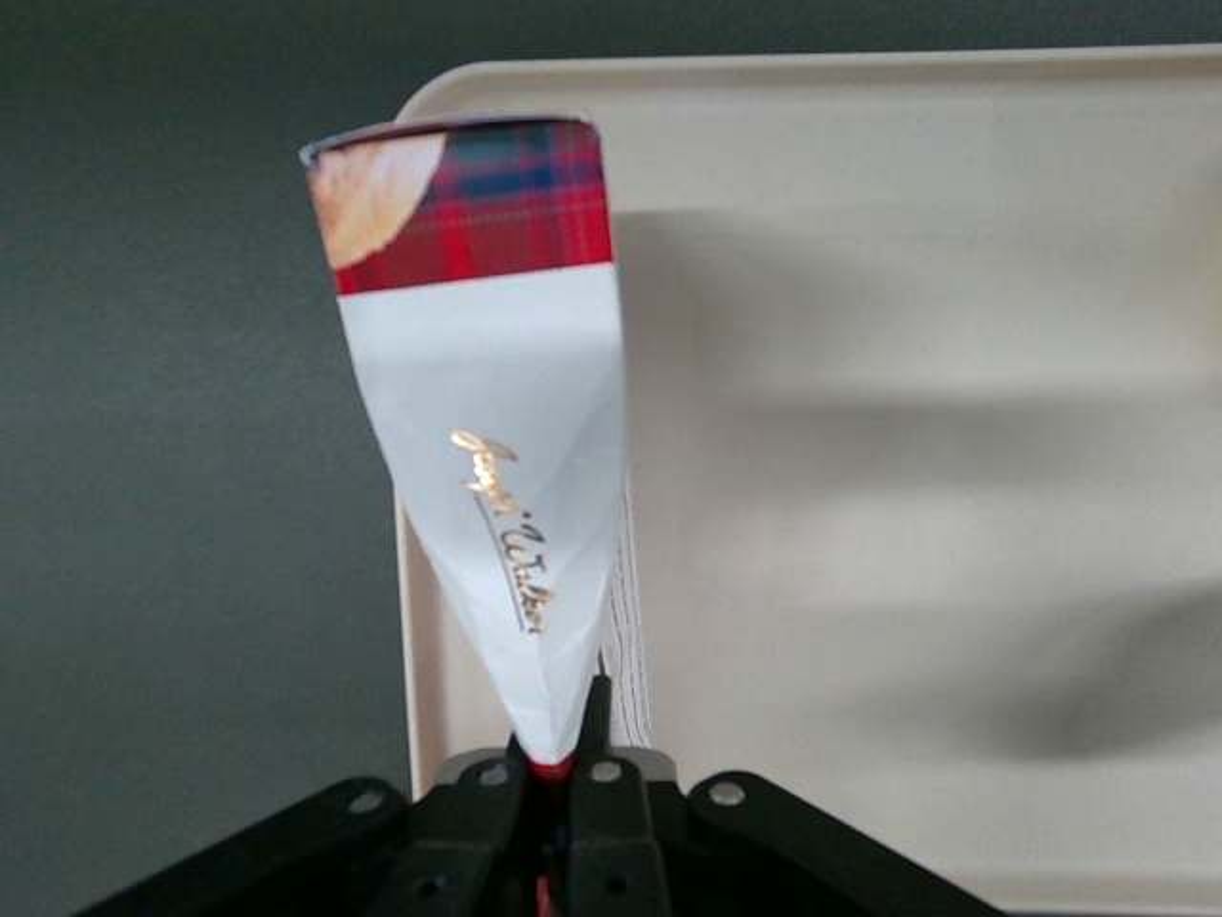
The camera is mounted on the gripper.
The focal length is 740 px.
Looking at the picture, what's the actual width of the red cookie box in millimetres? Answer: 38 millimeters.
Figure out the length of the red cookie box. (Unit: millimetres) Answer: 92 millimeters.
